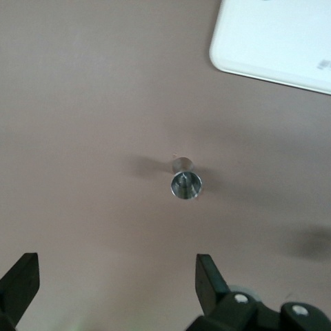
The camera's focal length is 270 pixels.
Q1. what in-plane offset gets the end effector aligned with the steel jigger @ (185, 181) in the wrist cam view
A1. 3.6 inches to the right, 0.7 inches up

